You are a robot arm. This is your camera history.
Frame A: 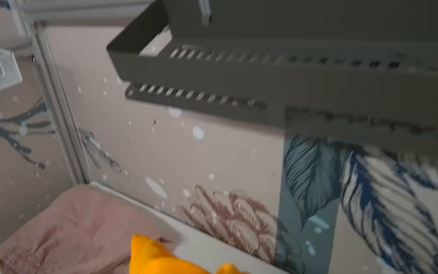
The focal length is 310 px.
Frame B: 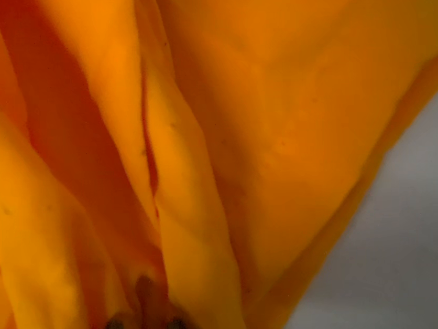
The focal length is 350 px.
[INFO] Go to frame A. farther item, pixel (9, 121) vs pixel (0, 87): pixel (9, 121)
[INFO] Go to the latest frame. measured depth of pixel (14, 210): 8.2 cm
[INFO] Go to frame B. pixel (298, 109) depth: 11.1 cm
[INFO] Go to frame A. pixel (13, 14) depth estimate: 61.0 cm
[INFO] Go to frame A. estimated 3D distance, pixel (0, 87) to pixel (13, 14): 18.8 cm
